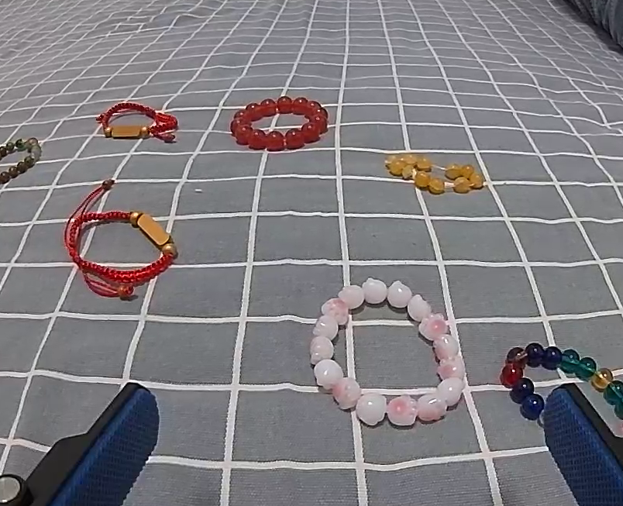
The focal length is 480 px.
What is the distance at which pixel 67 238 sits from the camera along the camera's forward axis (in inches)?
10.20

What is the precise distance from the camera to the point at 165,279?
9.46 inches

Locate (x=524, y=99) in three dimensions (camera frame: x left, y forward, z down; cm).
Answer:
(-19.7, 40.1, -14.6)

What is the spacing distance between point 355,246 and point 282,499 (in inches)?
5.52

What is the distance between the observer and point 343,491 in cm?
15.7

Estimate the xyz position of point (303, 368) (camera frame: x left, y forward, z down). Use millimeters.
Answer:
(4, 201, 49)

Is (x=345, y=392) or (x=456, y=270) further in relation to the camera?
(x=456, y=270)

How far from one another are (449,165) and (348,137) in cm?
7.7

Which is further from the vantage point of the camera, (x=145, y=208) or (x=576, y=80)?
(x=576, y=80)

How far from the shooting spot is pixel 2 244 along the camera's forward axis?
0.264 meters

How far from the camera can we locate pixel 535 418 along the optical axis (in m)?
0.175

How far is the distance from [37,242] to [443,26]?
0.573 metres

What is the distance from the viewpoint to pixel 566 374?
19.4 cm

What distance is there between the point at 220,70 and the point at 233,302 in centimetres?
31.6

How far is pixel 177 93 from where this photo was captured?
1.360 ft

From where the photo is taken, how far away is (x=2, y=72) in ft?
1.748

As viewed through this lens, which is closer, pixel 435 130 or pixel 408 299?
pixel 408 299
